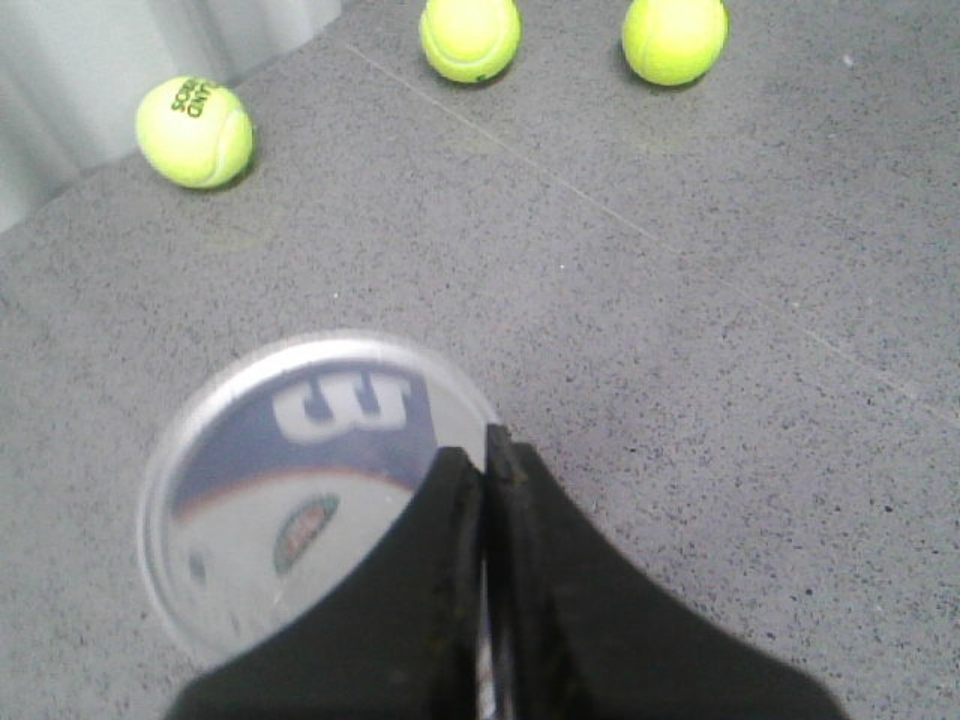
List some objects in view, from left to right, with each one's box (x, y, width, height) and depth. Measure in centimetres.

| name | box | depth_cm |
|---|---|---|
| yellow tennis ball | [136, 76, 118, 113] | 44.4 |
| yellow tennis ball | [420, 0, 102, 82] | 49.1 |
| yellow tennis ball | [622, 0, 106, 86] | 47.5 |

